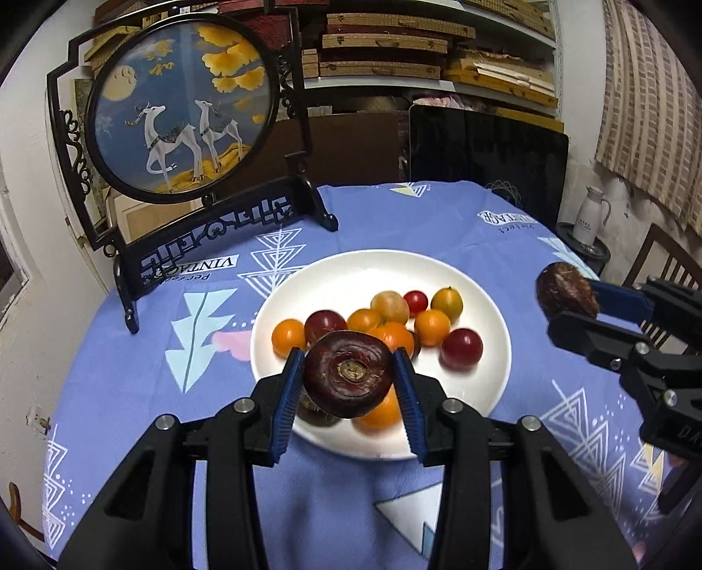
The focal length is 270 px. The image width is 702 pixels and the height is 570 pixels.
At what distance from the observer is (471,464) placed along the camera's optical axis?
52 millimetres

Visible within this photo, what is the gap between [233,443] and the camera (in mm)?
59

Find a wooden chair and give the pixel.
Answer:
(663, 263)

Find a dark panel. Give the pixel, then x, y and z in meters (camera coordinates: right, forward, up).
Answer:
[487,154], at (0.640, 0.997, 0.610)

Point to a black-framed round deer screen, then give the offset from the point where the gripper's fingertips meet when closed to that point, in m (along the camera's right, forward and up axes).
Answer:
(184, 105), offset (-0.228, 0.132, 0.291)

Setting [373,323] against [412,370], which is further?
[373,323]

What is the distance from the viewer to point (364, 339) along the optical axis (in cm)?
11.9

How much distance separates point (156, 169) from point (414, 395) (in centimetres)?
41.3

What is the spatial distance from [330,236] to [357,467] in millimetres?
358

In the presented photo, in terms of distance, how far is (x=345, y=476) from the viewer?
0.18 m

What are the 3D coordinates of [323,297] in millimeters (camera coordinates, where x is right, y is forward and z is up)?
(-28, 320, -12)

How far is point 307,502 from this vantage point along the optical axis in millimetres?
159

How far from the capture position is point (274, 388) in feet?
0.29

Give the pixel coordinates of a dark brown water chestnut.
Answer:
(349, 377)

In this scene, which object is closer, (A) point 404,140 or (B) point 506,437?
(B) point 506,437

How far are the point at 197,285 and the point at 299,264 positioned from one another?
16.1 cm

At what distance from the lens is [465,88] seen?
907 mm

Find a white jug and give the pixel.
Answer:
(590, 215)

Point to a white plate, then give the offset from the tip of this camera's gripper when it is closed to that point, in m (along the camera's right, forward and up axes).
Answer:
[483, 386], offset (0.123, 0.079, -0.054)

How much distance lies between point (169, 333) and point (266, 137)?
327 millimetres

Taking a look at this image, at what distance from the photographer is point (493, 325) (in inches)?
9.86

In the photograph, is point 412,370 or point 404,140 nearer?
point 412,370

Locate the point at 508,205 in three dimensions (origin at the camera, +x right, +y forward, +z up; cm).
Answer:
(37.4, 52.4, 19.1)
